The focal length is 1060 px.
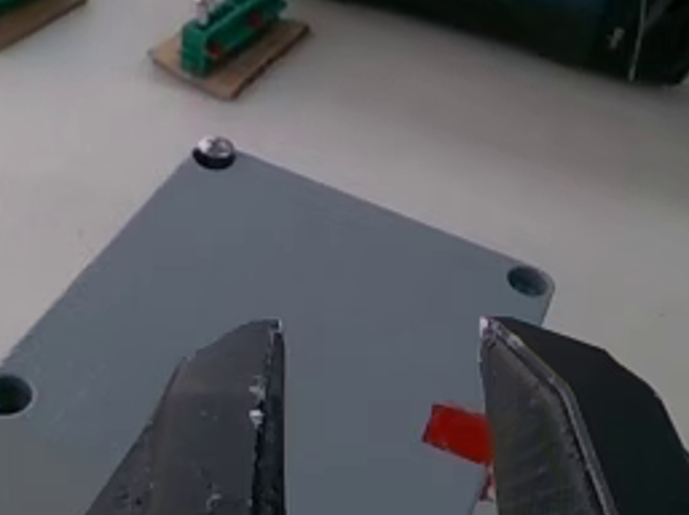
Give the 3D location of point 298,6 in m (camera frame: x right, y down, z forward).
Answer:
(-0.016, -0.086, 0.363)

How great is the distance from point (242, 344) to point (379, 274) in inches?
3.97

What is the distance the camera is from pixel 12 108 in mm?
296

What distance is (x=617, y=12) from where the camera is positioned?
340 millimetres

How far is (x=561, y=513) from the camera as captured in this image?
7.4 centimetres

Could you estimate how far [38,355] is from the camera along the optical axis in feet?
0.529

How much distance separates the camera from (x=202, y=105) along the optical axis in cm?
31.3

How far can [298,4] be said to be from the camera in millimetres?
363

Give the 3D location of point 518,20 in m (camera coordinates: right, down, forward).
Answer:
(0.057, -0.078, 0.352)

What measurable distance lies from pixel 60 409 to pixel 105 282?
1.06 inches

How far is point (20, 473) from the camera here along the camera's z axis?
0.158 meters

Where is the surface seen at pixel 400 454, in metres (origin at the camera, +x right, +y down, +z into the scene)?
(0.008, 0.030, 0.161)

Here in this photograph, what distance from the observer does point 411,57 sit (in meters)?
0.359

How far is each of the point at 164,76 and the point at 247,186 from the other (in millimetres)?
131

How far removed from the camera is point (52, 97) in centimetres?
30.2
